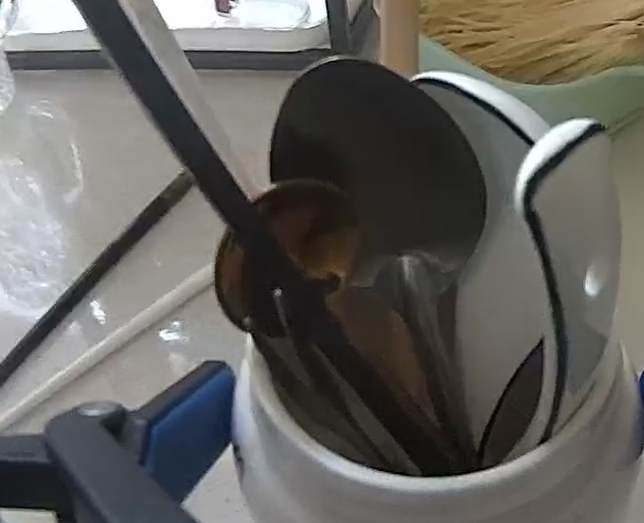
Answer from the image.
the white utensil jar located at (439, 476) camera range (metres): 0.11
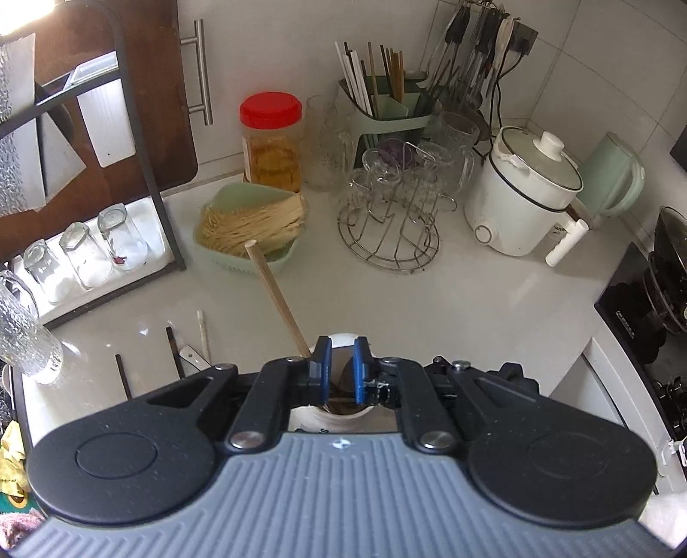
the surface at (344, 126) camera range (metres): 0.48
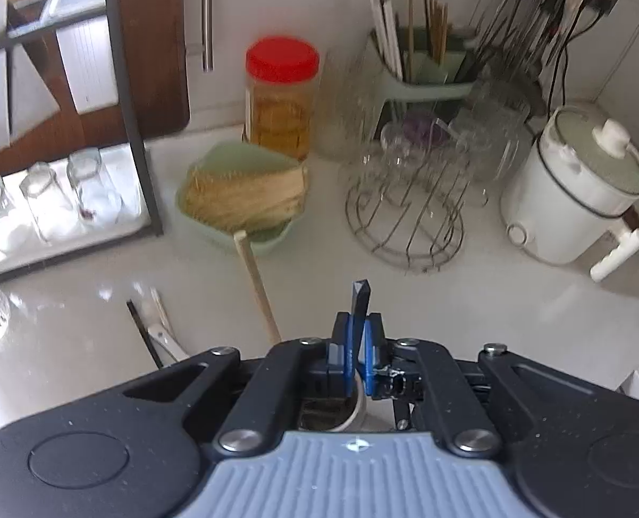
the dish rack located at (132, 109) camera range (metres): 0.31
